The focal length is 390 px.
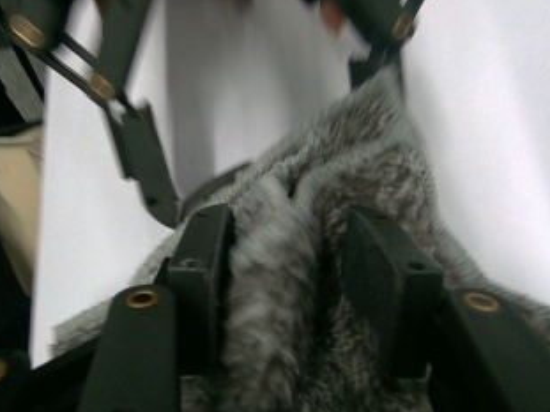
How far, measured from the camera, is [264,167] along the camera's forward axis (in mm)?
99

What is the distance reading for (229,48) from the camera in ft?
0.60

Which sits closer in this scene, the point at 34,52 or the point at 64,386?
the point at 64,386

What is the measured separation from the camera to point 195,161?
164 millimetres

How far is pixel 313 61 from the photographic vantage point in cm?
18.0

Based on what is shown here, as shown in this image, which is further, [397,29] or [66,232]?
[66,232]

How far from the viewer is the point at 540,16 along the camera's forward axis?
0.19m

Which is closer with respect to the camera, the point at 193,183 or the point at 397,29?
the point at 397,29

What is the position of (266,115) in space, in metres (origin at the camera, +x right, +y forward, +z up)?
(-0.004, 0.171, 0.040)

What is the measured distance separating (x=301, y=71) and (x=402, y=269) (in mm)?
131

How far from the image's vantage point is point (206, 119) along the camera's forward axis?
0.559 feet

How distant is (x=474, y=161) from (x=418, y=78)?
4.5 cm

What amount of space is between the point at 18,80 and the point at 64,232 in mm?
1084

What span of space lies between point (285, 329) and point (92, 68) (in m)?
0.09

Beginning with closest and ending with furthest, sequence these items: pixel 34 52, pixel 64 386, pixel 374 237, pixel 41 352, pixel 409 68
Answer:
pixel 64 386 < pixel 374 237 < pixel 34 52 < pixel 41 352 < pixel 409 68

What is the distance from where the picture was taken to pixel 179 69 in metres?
0.18

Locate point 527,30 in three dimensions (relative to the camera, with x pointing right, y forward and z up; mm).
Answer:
(115, 183, 80)

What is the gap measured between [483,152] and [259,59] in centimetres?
10.6

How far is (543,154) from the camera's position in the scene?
0.535 feet

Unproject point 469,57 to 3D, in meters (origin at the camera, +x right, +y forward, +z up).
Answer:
(0.087, 0.179, 0.067)

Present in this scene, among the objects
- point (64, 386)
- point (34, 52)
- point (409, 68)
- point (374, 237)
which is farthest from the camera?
point (409, 68)

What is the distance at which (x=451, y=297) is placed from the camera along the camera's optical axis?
0.219ft
